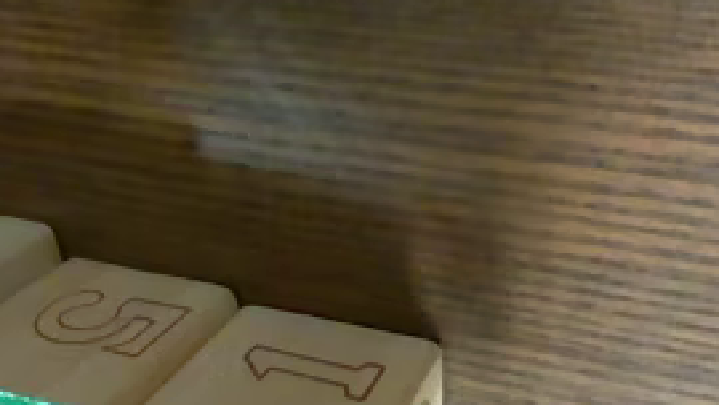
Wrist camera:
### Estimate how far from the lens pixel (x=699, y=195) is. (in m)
About 0.093 m

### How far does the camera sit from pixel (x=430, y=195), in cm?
About 10.6 cm

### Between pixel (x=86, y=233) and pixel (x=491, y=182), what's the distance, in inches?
About 2.5 in

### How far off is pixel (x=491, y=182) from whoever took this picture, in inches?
About 4.0 in

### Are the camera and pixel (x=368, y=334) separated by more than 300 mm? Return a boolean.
False

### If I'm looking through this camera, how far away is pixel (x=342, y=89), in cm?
About 10.5 cm

